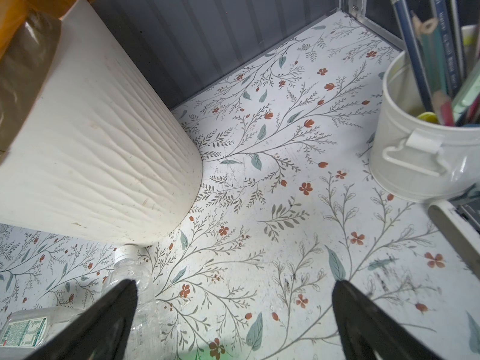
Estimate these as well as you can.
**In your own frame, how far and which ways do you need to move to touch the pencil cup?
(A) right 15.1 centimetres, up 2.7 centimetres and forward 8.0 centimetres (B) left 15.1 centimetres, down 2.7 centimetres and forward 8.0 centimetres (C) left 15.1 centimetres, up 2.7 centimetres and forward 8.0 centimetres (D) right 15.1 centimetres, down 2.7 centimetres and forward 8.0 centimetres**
A

